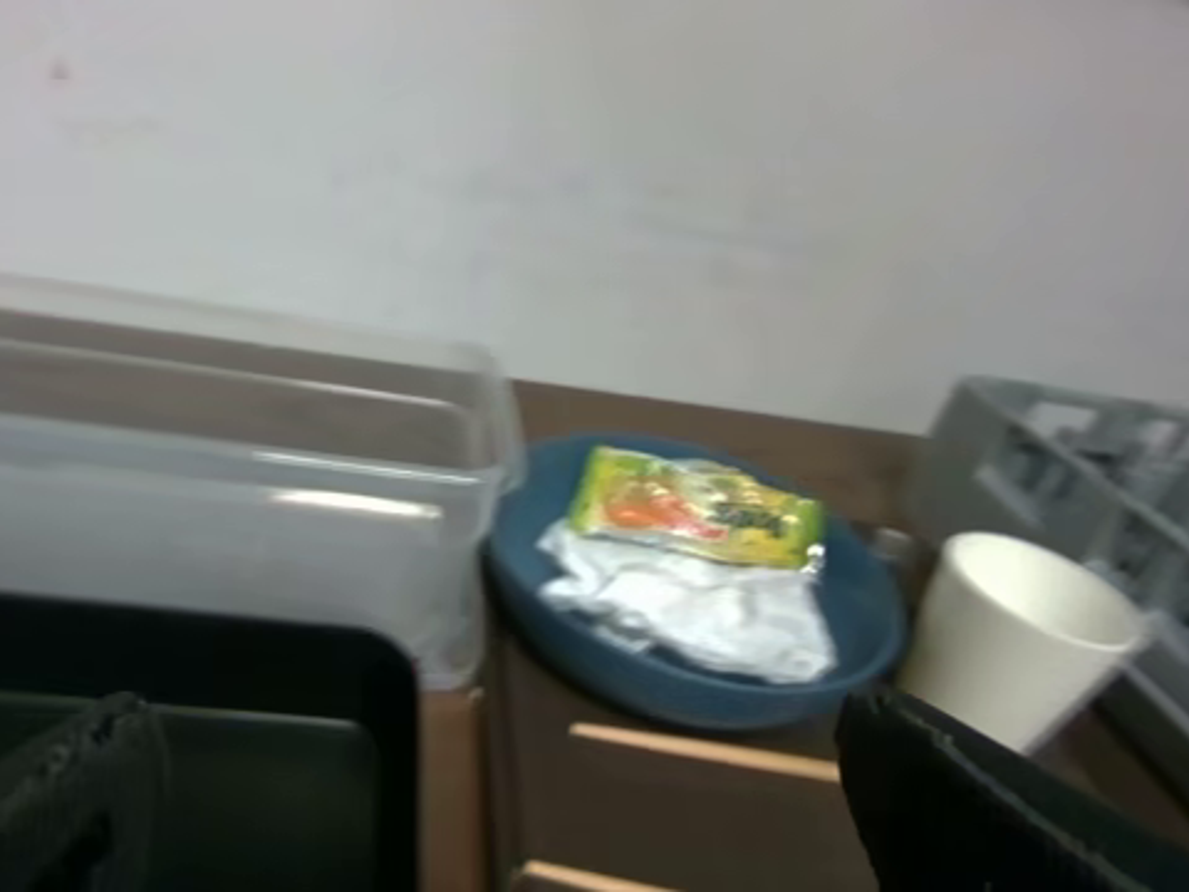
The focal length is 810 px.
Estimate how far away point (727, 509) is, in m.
0.452
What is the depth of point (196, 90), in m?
0.535
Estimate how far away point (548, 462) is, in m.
0.453
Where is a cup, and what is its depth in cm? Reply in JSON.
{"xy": [1026, 630], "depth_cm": 31.8}
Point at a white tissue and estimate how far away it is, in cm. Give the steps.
Pixel: (734, 615)
Edge pixels: (558, 579), (827, 634)
Size in pixels = sqrt((827 - 558)^2 + (634 - 579)^2) = 275 px
Physical size: about 12.9 cm
Distance from the camera = focal length * physical size / size in pixels = 810 * 12.9 / 275 = 38.0 cm
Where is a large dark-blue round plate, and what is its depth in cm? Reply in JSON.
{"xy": [697, 697], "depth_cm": 31.4}
